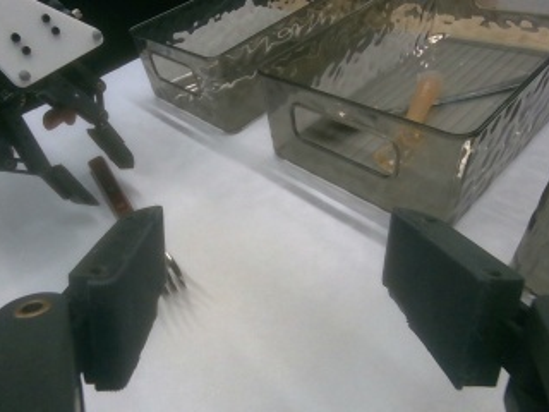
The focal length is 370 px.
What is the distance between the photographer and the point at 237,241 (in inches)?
10.20

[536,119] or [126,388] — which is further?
[536,119]

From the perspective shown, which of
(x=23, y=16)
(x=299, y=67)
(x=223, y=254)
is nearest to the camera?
(x=23, y=16)

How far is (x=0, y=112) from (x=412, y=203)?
0.266 metres

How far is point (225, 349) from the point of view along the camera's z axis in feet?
0.672

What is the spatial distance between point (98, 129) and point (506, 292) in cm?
28.4

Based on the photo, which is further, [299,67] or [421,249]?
[299,67]

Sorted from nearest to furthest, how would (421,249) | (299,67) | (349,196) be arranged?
1. (421,249)
2. (349,196)
3. (299,67)

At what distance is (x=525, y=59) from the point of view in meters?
0.363

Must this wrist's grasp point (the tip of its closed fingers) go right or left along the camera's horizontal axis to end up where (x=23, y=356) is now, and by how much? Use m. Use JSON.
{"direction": "left", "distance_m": 0.035}

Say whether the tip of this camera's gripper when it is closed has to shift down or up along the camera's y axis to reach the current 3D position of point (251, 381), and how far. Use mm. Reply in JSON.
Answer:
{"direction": "down", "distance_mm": 84}

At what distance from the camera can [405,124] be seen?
20.0cm

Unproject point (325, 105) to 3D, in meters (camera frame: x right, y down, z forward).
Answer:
(0.031, -0.062, 0.235)

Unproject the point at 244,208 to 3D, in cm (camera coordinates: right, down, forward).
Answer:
(-2.3, 0.2, 28.1)

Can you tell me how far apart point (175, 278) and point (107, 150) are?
12.8cm

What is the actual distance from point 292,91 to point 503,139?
0.423ft

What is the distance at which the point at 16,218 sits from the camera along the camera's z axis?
1.013 feet

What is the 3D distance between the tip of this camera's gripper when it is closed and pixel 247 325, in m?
0.119

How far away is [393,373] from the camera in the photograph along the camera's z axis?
187mm

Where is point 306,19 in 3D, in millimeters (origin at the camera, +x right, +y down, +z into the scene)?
(29, -173, 349)

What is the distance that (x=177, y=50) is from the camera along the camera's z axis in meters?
0.325

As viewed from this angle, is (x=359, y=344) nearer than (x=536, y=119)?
Yes

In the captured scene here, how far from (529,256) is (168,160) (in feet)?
0.898

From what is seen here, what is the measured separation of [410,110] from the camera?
1.024ft

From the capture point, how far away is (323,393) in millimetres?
183

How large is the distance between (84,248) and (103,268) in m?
0.235

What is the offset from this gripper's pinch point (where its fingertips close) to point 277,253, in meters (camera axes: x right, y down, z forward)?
(0.002, 0.024, 0.135)
